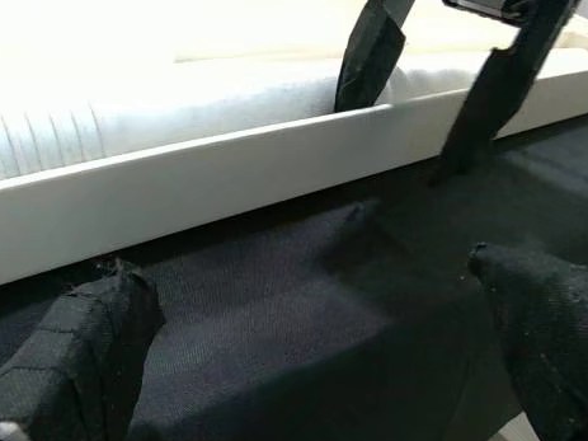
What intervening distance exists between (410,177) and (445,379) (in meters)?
0.09

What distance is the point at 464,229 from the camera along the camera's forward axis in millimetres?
218

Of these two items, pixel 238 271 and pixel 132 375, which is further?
pixel 238 271

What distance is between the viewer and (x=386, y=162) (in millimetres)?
222

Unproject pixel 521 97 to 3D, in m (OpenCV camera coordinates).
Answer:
(0.078, -0.042, 0.176)

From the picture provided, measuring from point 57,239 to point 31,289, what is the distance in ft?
0.05

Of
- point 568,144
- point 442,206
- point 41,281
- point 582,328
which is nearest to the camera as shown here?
point 582,328

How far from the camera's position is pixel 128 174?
0.484 feet

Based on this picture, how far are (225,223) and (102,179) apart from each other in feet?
0.18

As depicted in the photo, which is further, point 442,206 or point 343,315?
point 442,206

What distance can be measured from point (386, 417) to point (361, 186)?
3.76 inches

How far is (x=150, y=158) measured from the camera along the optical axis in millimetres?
151

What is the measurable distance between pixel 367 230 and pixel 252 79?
73 millimetres

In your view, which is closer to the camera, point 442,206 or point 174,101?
point 174,101

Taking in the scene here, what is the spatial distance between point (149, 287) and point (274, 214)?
103 millimetres

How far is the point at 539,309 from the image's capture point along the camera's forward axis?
0.273 feet

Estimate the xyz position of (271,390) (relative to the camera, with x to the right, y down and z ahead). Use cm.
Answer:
(-0.6, 4.8, 14.4)

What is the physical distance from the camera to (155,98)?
0.17m

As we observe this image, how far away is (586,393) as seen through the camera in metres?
0.07

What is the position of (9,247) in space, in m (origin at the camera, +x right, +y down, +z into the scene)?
(-0.074, 0.007, 0.133)

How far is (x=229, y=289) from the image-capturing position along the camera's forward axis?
0.17 m

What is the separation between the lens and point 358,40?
197mm

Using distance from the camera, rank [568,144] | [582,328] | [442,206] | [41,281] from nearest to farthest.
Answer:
[582,328] < [41,281] < [442,206] < [568,144]
